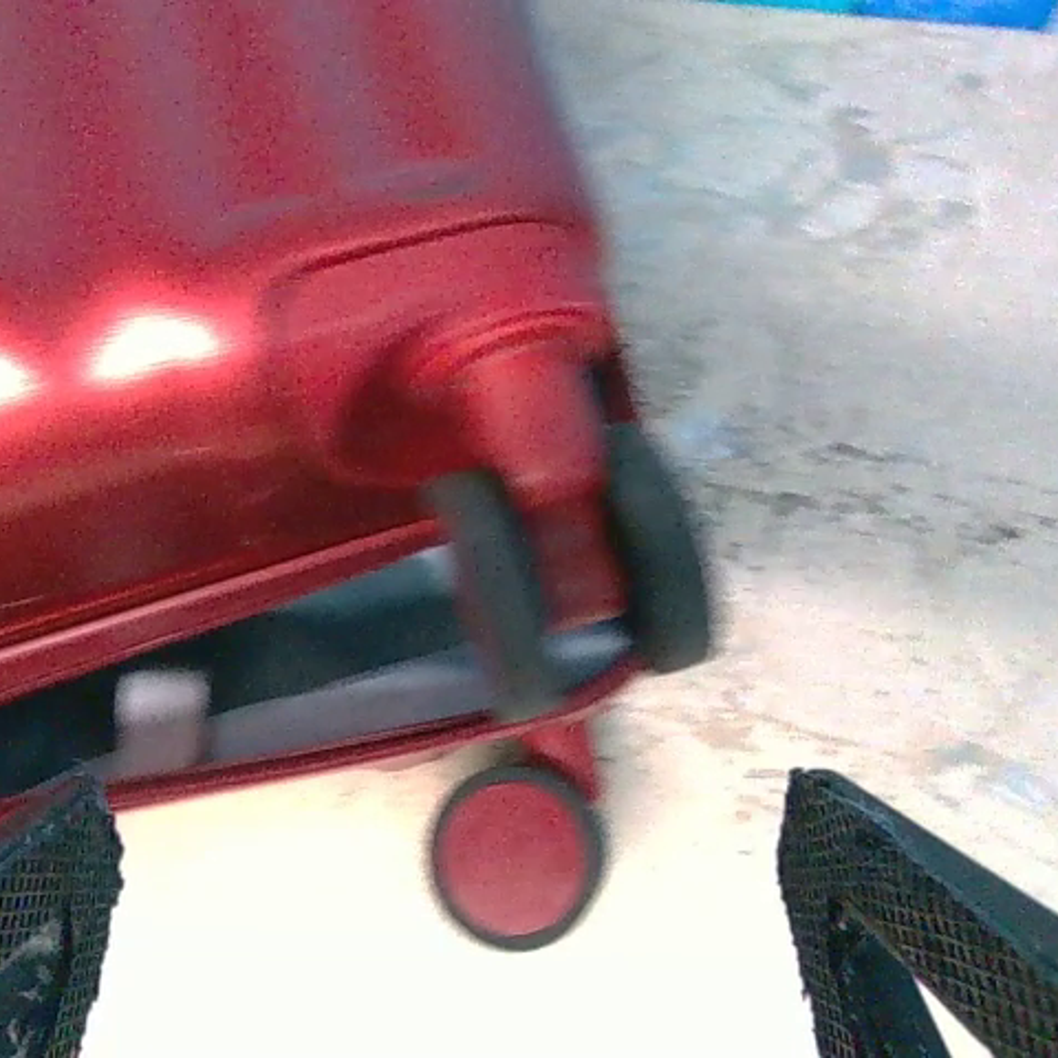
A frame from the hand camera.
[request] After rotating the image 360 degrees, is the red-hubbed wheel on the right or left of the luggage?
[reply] Right.
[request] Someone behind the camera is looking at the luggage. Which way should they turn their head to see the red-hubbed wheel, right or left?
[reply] Right.
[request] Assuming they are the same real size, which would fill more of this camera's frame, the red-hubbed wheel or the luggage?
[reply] The luggage.
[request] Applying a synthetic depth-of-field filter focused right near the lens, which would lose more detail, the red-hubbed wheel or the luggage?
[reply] The red-hubbed wheel.
